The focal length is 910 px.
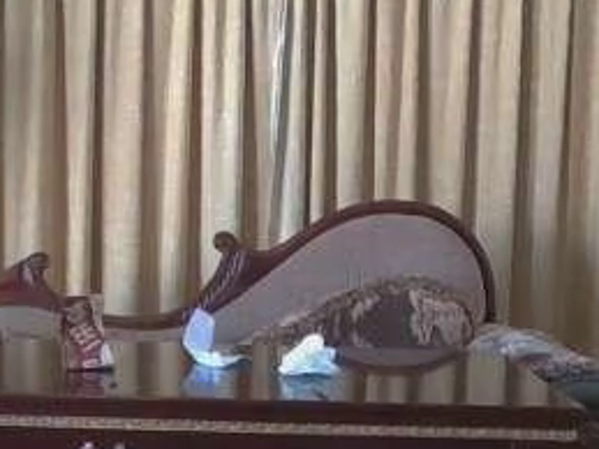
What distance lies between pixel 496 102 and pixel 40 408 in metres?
2.532

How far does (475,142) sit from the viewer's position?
3.338 metres

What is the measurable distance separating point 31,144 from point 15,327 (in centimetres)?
89.1

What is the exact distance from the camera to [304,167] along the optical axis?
326.2 centimetres

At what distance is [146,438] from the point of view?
1104 mm

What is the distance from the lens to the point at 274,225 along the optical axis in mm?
3265

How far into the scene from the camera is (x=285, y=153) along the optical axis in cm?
325.1

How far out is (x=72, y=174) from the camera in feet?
10.605

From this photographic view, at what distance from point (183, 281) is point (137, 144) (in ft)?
1.687

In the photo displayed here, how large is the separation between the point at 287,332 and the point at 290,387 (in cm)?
128.2

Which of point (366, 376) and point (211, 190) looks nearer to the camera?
point (366, 376)

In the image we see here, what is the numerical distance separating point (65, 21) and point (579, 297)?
209.9cm

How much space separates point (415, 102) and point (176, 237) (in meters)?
0.985

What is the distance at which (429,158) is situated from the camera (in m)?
3.323

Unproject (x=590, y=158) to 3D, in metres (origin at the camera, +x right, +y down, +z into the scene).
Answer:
(1.058, -0.237, 3.329)

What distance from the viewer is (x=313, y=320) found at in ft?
8.070

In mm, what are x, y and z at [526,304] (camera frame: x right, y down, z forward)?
(832, 295, 3334)

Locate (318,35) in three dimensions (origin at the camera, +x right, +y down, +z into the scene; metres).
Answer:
(0.065, -0.672, 3.284)

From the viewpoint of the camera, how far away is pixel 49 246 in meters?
3.229
